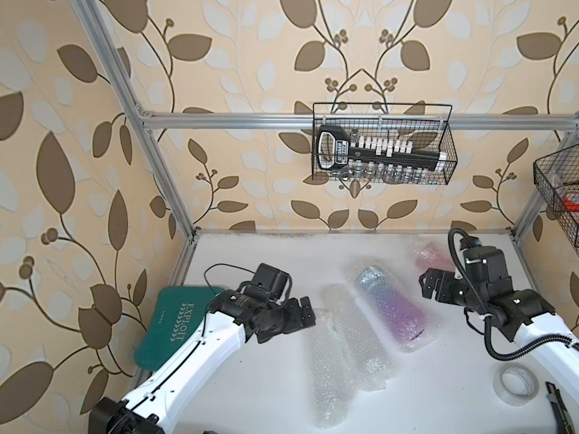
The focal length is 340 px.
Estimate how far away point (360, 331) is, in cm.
89.0
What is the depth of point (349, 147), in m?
0.85
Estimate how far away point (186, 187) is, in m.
1.14
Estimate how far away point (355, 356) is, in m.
0.86
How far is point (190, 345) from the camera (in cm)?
49.5
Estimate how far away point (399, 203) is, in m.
1.17
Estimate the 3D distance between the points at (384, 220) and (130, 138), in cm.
81.3
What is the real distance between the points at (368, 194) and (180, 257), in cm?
69.6
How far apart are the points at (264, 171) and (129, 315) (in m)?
0.56
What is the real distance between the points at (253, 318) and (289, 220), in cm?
72.2
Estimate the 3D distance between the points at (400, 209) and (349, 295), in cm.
36.7
